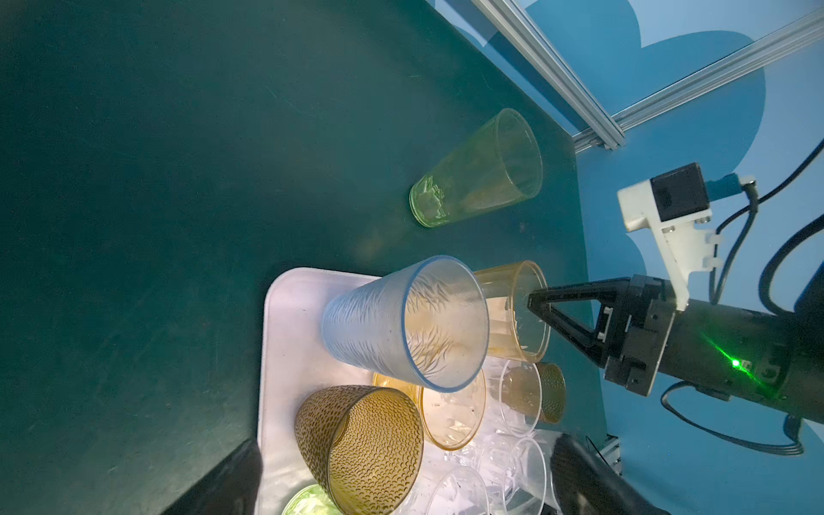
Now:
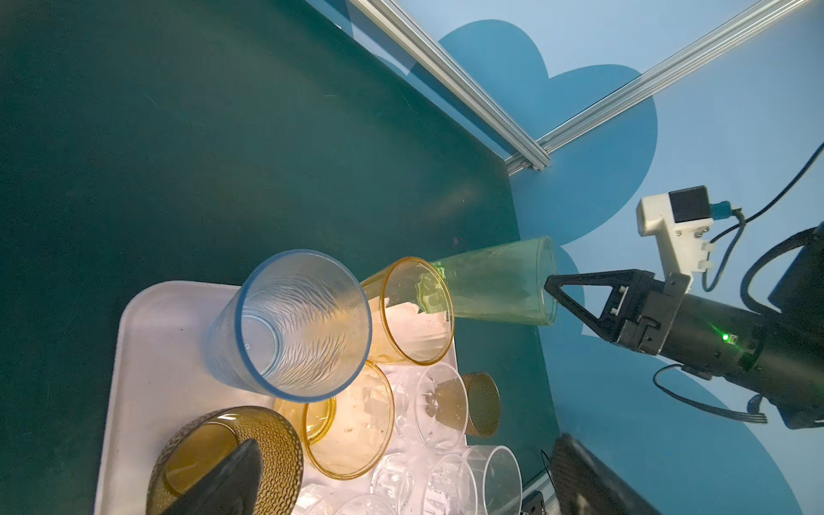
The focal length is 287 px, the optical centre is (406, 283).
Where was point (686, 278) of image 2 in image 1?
moved
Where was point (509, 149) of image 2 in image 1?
[580, 125]
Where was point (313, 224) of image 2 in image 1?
[400, 211]
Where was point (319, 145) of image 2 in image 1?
[405, 131]
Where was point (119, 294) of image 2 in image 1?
[258, 277]
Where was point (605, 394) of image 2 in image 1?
[657, 388]
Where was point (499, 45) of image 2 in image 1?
[591, 12]
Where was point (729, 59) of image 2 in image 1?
out of view
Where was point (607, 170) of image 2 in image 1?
[692, 153]
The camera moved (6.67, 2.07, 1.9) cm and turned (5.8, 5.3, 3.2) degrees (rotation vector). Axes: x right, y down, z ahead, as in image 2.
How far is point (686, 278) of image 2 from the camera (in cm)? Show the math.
Match in image 1: it moved, so can't triangulate
Depth by eye ~ 22.9 cm
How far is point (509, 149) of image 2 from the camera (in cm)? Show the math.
Match in image 1: (580, 125)
Lens distortion: small, but non-square pixels can throw off triangulation
Depth by eye ~ 77.5 cm
